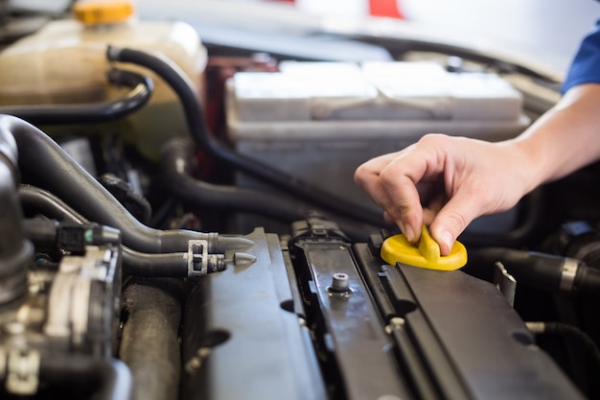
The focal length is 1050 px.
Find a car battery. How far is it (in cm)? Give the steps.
Location: (361, 116)
Endpoints: (229, 128), (522, 105)
Span in pixels = √((522 − 229)² + (128 − 105)²) = 294 px
True span ≈ 26.8 cm
Distance from the camera = focal length × true span / span in pixels = 1050 × 26.8 / 294 = 95.7 cm
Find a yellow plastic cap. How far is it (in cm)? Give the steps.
Location: (423, 252)
Endpoints: (381, 247), (466, 258)
Span in pixels = √((466 − 381)² + (258 − 247)²) = 86 px
True span ≈ 5.7 cm
Distance from the camera = focal length × true span / span in pixels = 1050 × 5.7 / 86 = 69.6 cm
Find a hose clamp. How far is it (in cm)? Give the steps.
Location: (197, 258)
Endpoints: (196, 276), (199, 239)
Span in pixels = √((199 − 196)² + (276 − 239)²) = 37 px
True span ≈ 2.4 cm
Distance from the camera = focal length × true span / span in pixels = 1050 × 2.4 / 37 = 68.1 cm
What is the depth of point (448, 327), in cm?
63.0
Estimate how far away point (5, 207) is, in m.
0.563
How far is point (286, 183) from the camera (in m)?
0.951
